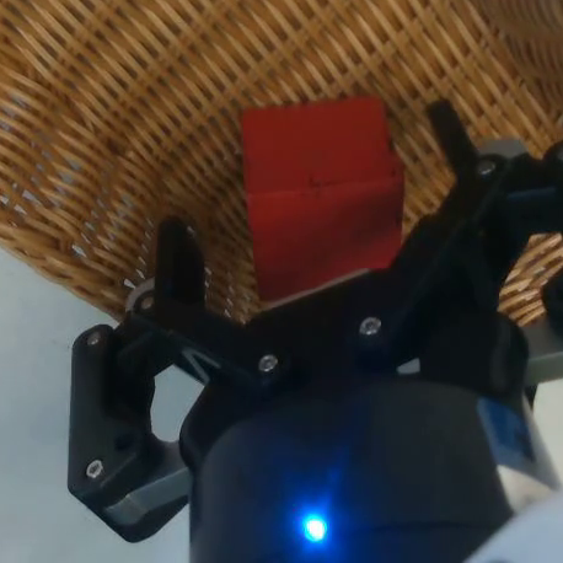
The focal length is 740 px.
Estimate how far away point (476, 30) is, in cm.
25.9
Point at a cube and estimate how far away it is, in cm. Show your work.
Position in the image: (318, 194)
Edge pixels: (247, 208), (403, 190)
Apparent span = sqrt((403 - 247)^2 + (208 - 190)^2) = 157 px
Real span ≈ 4.9 cm
Distance from the camera = focal length * real span / apparent span = 740 * 4.9 / 157 = 23.1 cm
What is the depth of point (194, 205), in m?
0.304
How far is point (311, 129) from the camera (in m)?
0.254
